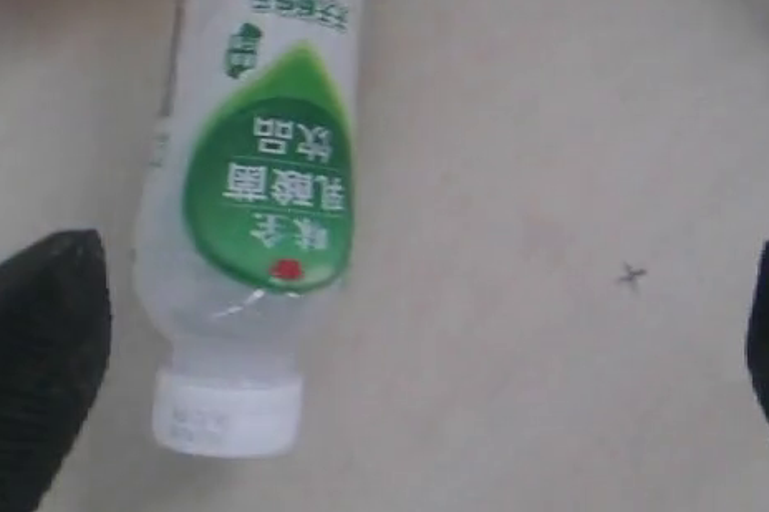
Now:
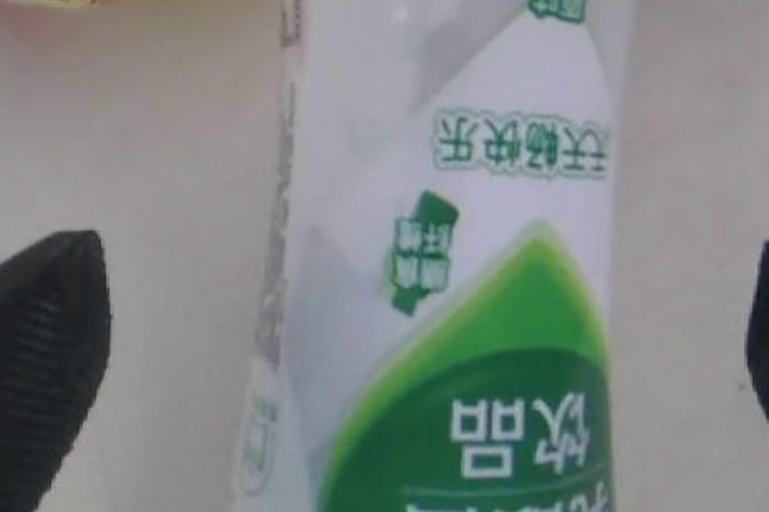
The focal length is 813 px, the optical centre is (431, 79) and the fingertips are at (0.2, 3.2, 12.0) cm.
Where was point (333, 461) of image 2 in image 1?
[195, 149]
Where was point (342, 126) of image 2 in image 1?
out of view
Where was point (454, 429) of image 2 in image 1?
[256, 130]
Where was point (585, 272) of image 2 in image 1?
[330, 71]
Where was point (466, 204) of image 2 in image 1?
[266, 29]
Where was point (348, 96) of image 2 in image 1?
out of view
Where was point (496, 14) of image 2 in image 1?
out of view
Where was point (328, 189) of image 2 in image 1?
[198, 25]
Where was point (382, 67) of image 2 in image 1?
out of view
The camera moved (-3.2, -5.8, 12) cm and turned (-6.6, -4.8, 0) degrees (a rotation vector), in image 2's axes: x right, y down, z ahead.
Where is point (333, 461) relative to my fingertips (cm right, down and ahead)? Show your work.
Same point in image 1: (195, 149)
Lens distortion: small
Without the rotation = (195, 149) rotated by (6.6, 4.8, 0) degrees = (268, 55)
Parallax in y = 55 − 461 = -406 px
Pixels from centre = 55 − 79 = -24 px
Depth = (focal length × move down − pixels from centre × move ahead) / parallax = (813 × (-5.8) − (-24) × 12) / (-406) = (-4715.4 − (-288)) / (-406) = -4427.4 / (-406) = 10.9 cm
Right of the camera = (x − centre x) × depth / focal length = (333 − 431) × 10.9 / 813 = -1.3 cm
Down from the camera = (y − centre y) × depth / focal length = (461 − 79) × 10.9 / 813 = 5.1 cm
From the fingertips = (right, down, depth) − fingertips = (-1.3, 5.1, 10.9) − (0.2, 3.2, 12.0) = (-1.5, 1.9, -1.1) cm
Between the fingers? maybe
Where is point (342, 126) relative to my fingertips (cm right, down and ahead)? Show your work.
Same point in image 1: out of view, so can't triangulate
Estimated depth ≈ 11.8 cm
Right of the camera = (x − centre x) × depth / focal length = (342 − 431) × 11.8 / 813 = -1.3 cm
Down from the camera = (y − centre y) × depth / focal length = (126 − 79) × 11.8 / 813 = 0.7 cm
From the fingertips = (right, down, depth) − fingertips = (-1.3, 0.7, 11.8) − (0.2, 3.2, 12.0) = (-1.5, -2.5, -0.2) cm
Between the fingers? no
